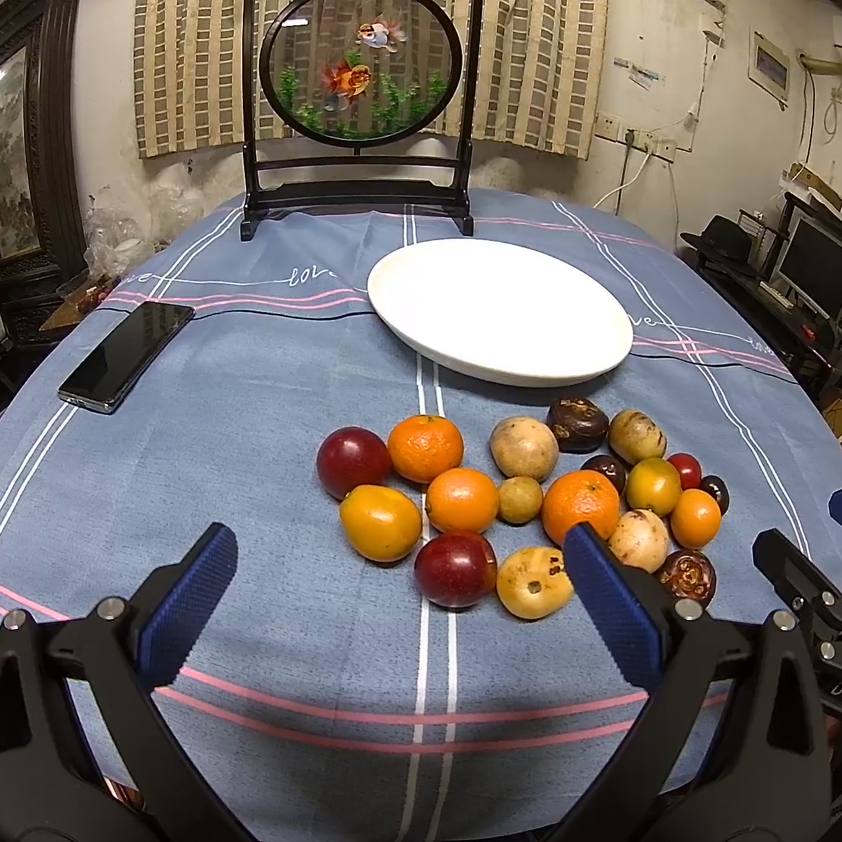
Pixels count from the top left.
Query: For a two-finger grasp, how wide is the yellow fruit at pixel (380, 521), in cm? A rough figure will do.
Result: ~4 centimetres
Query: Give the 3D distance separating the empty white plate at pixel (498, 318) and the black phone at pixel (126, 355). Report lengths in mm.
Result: ~356 millimetres
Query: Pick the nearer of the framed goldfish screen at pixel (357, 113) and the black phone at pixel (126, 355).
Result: The black phone
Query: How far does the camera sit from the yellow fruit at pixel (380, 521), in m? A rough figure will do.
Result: ~0.18 metres
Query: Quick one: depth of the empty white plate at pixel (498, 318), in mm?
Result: ~369 millimetres
